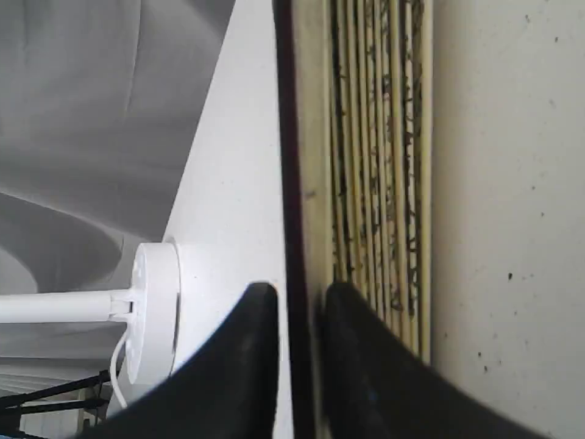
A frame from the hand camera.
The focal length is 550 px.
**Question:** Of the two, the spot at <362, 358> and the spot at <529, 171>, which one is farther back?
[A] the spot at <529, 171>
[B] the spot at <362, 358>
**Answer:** A

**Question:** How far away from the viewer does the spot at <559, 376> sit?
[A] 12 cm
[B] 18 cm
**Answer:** A

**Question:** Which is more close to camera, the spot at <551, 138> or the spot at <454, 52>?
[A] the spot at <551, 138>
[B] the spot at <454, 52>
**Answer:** A

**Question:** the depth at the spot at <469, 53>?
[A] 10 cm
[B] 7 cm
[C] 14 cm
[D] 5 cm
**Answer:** C

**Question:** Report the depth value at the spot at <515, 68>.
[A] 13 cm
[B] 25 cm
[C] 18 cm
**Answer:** A

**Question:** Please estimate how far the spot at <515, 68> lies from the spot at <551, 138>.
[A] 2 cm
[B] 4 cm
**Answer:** A

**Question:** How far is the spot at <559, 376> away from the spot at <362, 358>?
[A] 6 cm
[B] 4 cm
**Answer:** A

